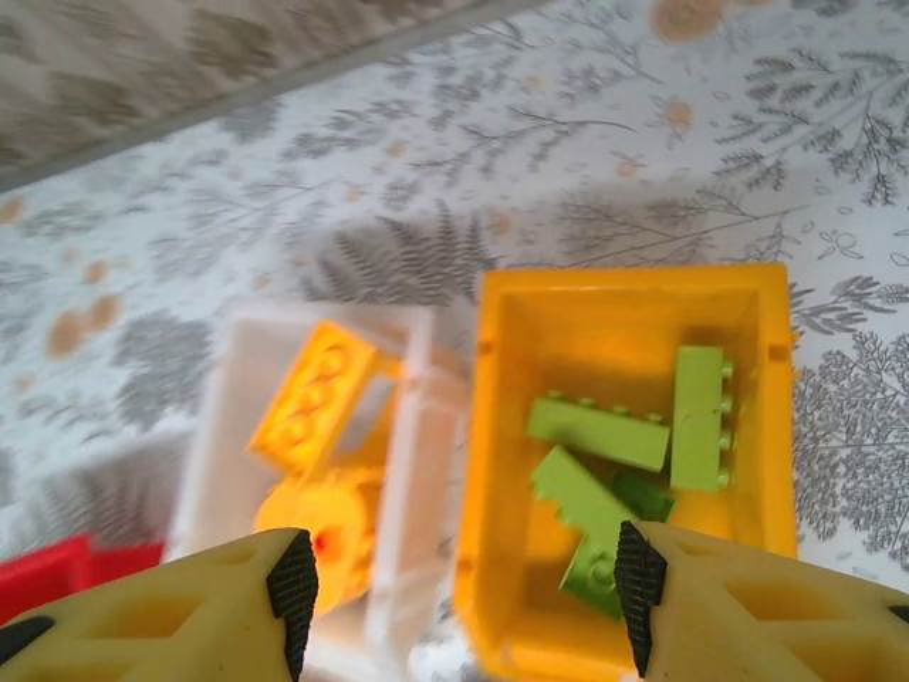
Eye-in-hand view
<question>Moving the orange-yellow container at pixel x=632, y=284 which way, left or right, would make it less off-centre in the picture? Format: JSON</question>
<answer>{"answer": "left"}</answer>
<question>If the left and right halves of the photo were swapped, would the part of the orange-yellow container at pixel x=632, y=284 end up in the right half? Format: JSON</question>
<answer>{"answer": "no"}</answer>
